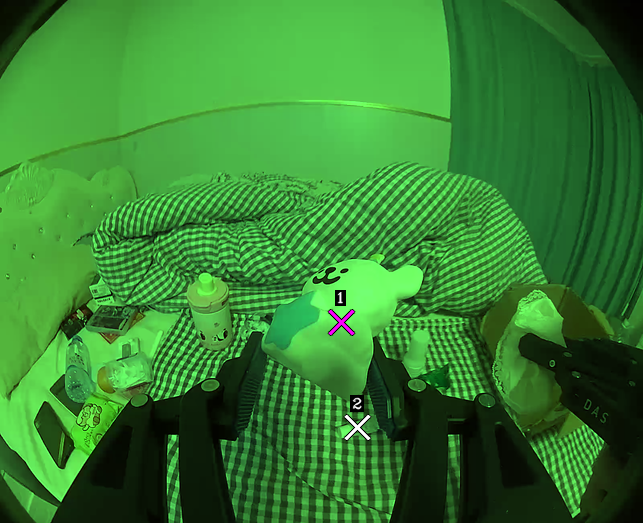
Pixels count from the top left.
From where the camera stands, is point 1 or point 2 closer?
point 1

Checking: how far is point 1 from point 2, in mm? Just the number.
327

